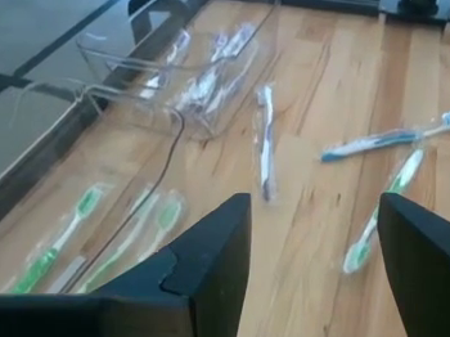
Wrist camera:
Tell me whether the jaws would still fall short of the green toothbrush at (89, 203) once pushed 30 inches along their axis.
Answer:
No.
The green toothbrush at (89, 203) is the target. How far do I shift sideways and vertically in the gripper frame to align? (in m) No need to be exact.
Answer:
left: 0.20, then down: 0.14
